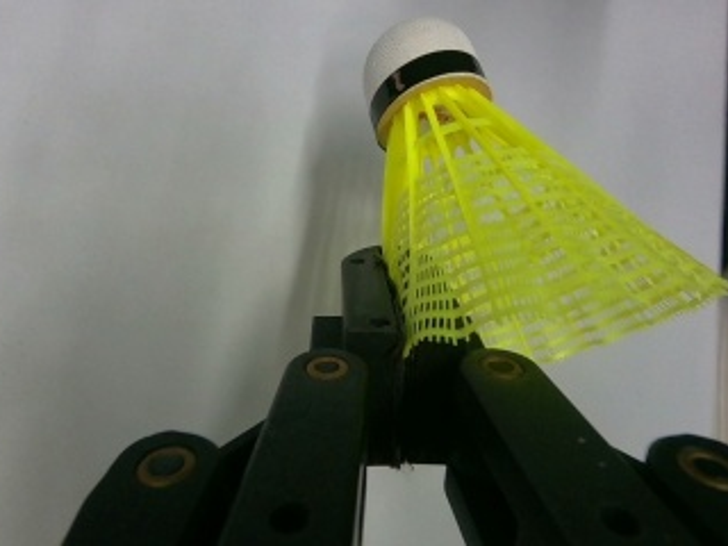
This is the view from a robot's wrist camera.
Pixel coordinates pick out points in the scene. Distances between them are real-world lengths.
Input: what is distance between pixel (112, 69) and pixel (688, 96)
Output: 185 millimeters
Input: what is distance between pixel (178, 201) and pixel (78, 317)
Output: 42 millimeters
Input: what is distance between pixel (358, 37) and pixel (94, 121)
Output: 83 millimeters
